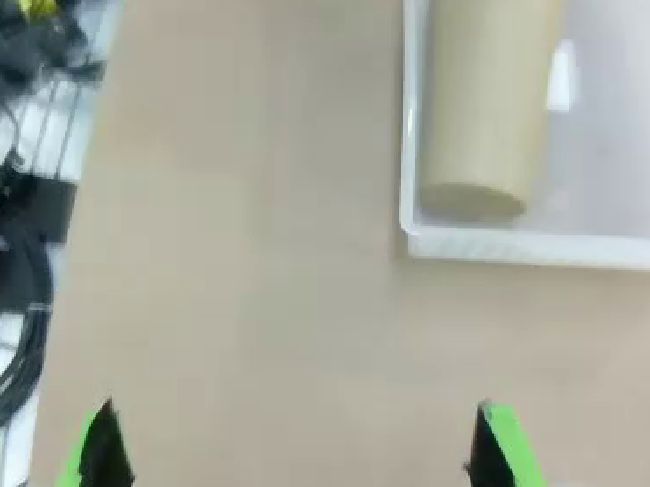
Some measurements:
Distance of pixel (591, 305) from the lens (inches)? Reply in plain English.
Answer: The depth of pixel (591, 305) is 14.5 in.
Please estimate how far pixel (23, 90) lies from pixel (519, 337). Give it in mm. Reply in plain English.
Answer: The segment joining pixel (23, 90) and pixel (519, 337) has a length of 534 mm.
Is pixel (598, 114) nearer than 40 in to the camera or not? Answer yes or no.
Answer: Yes
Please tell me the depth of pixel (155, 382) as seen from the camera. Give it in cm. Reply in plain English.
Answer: Measured from the camera, pixel (155, 382) is 35.9 cm away.
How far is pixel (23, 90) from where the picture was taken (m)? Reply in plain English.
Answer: Relative to the camera, pixel (23, 90) sits at a depth of 0.600 m.
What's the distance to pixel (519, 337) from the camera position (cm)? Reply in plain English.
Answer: From the lens, pixel (519, 337) is about 36.3 cm away.
